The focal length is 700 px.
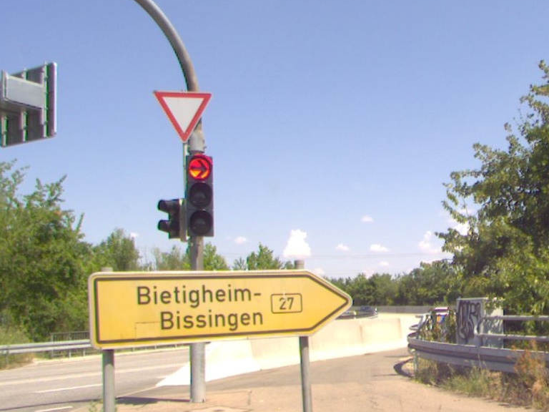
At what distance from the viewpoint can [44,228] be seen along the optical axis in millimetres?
37331

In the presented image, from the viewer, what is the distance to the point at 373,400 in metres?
9.17

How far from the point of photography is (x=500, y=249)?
11.9 metres

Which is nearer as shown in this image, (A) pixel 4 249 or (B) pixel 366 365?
(B) pixel 366 365

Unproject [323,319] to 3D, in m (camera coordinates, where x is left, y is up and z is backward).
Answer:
(-0.40, -0.88, -5.73)

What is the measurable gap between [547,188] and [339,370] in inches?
239

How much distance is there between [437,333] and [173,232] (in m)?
5.74

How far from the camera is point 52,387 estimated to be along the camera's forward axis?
15323 mm

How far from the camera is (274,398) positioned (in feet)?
33.8

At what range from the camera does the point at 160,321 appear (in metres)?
5.29

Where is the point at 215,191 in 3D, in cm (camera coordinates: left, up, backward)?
(79, 18, -1063)

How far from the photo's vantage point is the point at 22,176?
135 feet

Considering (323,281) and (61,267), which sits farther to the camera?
(61,267)

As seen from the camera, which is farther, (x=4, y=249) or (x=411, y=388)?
(x=4, y=249)

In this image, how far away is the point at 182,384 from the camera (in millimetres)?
13270

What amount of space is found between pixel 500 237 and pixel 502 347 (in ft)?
7.58

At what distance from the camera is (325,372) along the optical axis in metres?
14.4

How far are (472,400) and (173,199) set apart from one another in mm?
5147

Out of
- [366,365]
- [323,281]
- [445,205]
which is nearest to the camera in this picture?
[323,281]

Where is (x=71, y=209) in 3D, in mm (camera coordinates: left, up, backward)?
(9637, -325, -37841)

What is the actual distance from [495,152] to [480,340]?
11.2 feet

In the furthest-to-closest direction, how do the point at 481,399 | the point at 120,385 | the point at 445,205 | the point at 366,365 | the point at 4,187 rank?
the point at 4,187
the point at 445,205
the point at 366,365
the point at 120,385
the point at 481,399

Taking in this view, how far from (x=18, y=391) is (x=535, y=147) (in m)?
10.9
